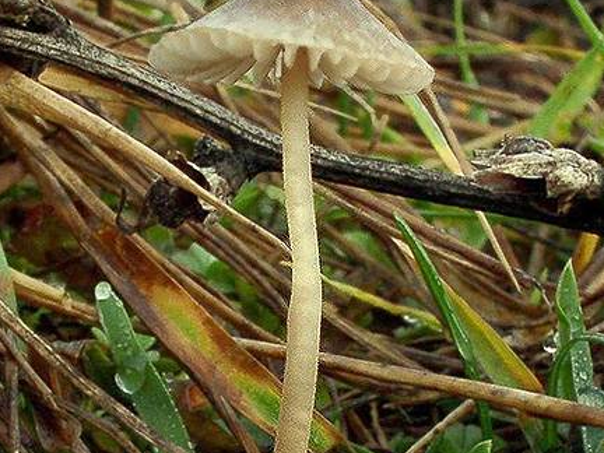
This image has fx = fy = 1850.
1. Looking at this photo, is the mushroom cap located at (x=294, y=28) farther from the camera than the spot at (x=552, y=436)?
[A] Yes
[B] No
B
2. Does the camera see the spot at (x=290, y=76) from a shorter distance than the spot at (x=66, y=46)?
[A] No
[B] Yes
B
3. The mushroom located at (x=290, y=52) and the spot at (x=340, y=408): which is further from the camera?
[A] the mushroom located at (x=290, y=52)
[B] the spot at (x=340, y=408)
B
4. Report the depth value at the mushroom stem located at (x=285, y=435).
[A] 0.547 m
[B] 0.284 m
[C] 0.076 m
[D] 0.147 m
D
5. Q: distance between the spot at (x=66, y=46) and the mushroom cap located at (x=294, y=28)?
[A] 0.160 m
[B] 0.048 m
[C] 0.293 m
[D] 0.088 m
B
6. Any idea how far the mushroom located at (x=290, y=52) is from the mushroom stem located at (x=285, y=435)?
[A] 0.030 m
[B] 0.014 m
A
